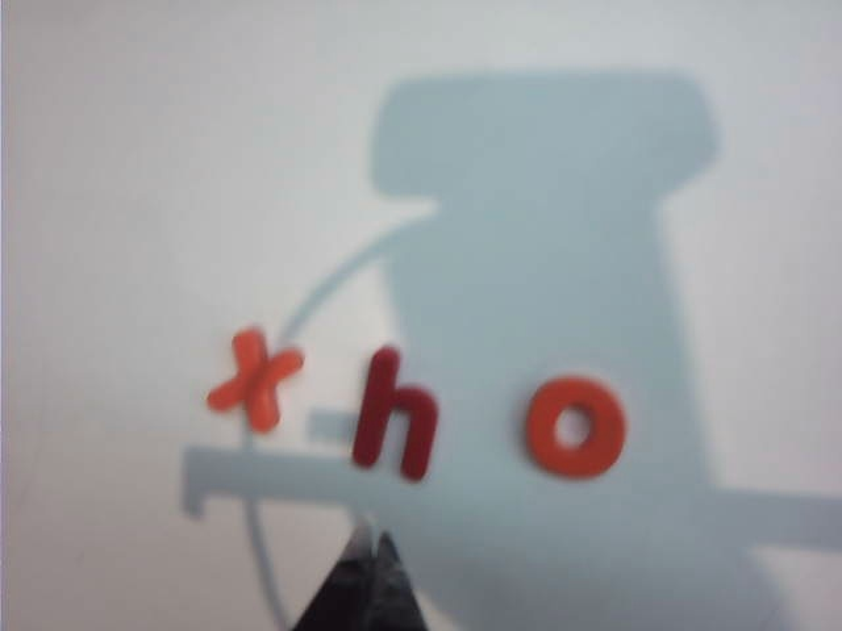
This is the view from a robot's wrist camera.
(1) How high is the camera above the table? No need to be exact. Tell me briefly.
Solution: The camera is at 16 centimeters.
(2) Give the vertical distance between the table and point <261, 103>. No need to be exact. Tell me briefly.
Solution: Its height is 0 centimeters.
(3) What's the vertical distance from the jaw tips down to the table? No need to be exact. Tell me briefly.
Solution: I'd estimate 7 centimeters.
